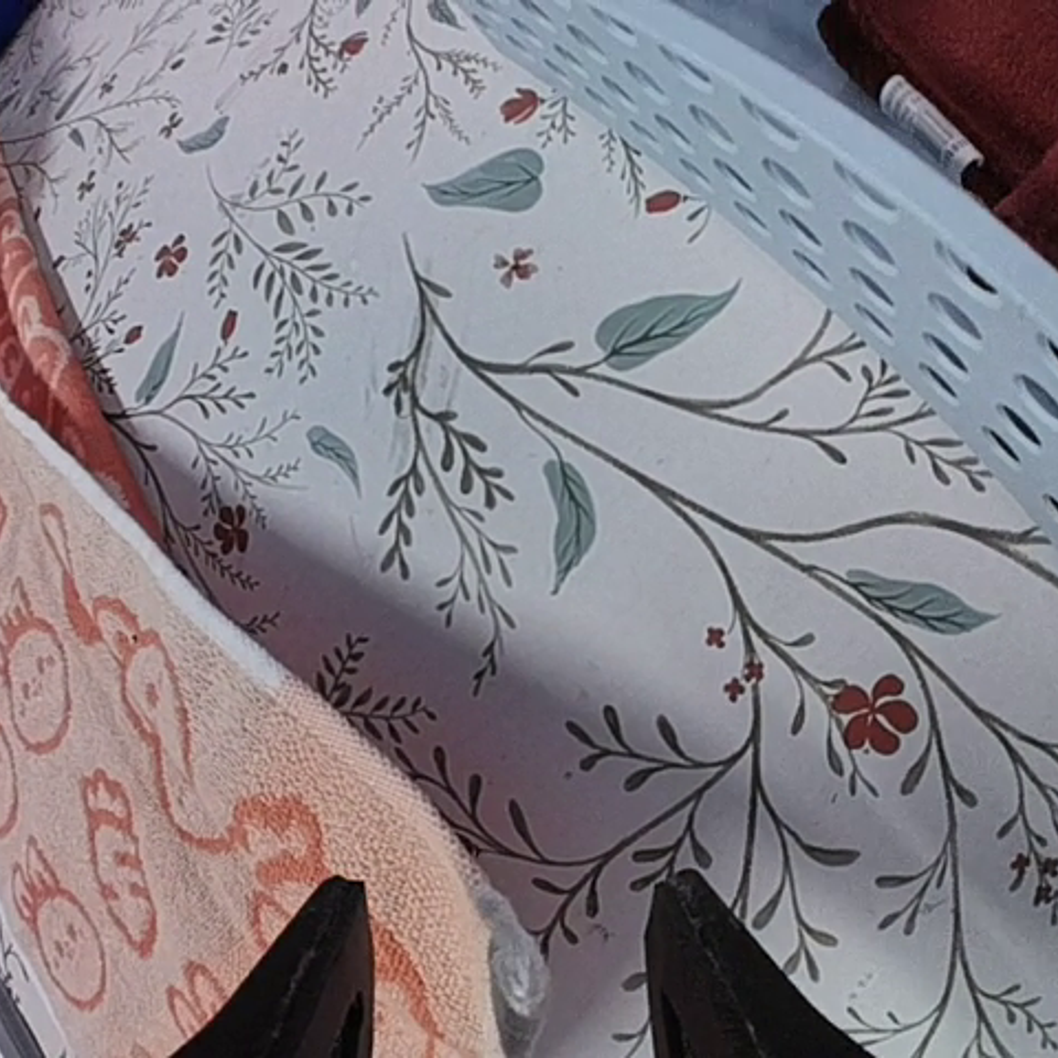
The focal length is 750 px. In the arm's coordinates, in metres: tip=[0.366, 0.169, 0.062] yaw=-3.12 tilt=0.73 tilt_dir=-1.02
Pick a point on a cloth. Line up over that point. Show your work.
Cloth: at (159, 792)
Going straight down, the gripper lands at: (619, 823)
Gap right in the image: about -0.136 m
Gap up in the image: about -0.005 m, after correcting for the viewing angle (in raw pixels, the point is above the landing spot)
Image right, in the arm's axes = (cos(yaw), sin(yaw)) = (cos(-3.12), sin(-3.12)) = (-1.000, -0.022)
Image up, in the arm's axes = (-sin(yaw), cos(yaw)) = (0.022, -1.000)
Move = gap right * image right + gap up * image up = -0.136 * (-1.000, -0.022) + (-0.005) * (0.022, -1.000) = (0.136, 0.008) m
Goal = tip + move = (0.366, 0.169) + (0.136, 0.008) = (0.502, 0.177) m
Length of the move = sqrt(0.136^2 + 0.008^2) = 0.136 m
Already lined up (within 0.02 m)? 0.136 >= 0.02, so no
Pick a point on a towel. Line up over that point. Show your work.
Towel: at (1012, 67)
Going straight down, the gripper lands at: (619, 823)
Gap right in the image: about 0.104 m
Gap up in the image: about 0.150 m
Image right, in the arm's axes = (cos(yaw), sin(yaw)) = (cos(-3.12), sin(-3.12)) = (-1.000, -0.022)
Image up, in the arm's axes = (-sin(yaw), cos(yaw)) = (0.022, -1.000)
Move = gap right * image right + gap up * image up = 0.104 * (-1.000, -0.022) + 0.150 * (0.022, -1.000) = (-0.101, -0.152) m
Goal = tip + move = (0.366, 0.169) + (-0.101, -0.152) = (0.265, 0.017) m
Length of the move = sqrt((-0.101)^2 + (-0.152)^2) = 0.182 m
Already lined up (within 0.02 m)? 0.182 >= 0.02, so no
